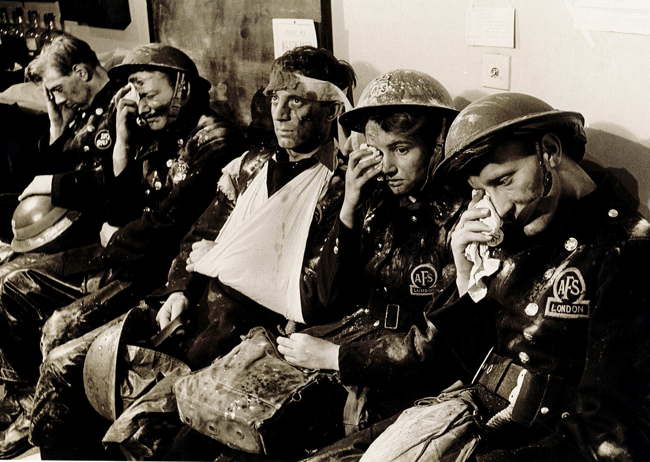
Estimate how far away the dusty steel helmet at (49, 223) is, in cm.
324.6
